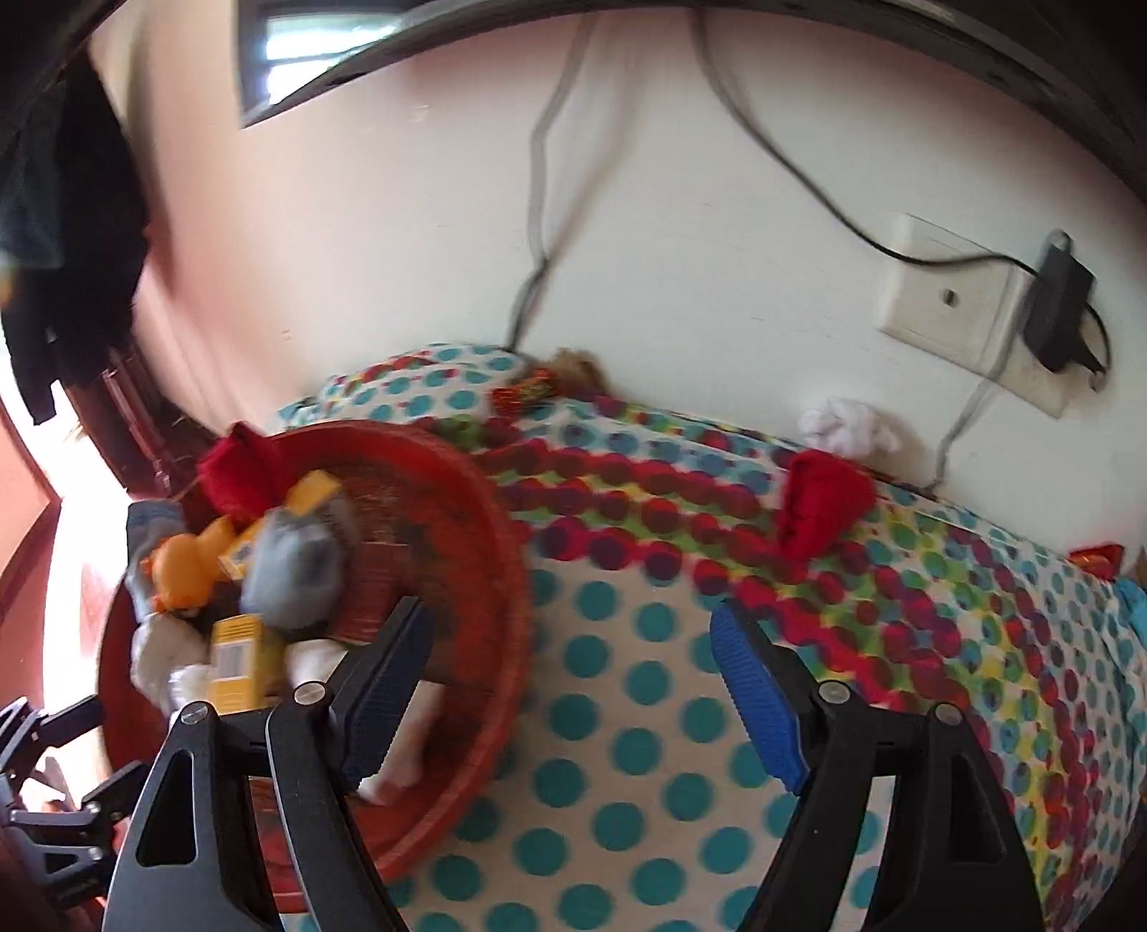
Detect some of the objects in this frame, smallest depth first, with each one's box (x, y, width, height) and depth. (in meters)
yellow box: [210, 614, 75, 101]; 0.156 m
gray cloth bundle: [240, 508, 104, 132]; 0.183 m
red cloth: [198, 422, 97, 101]; 0.207 m
red cloth: [776, 450, 100, 112]; 0.218 m
yellow box: [219, 470, 139, 112]; 0.231 m
red round tray: [98, 422, 433, 490]; 0.254 m
white cloth: [798, 398, 102, 63]; 0.257 m

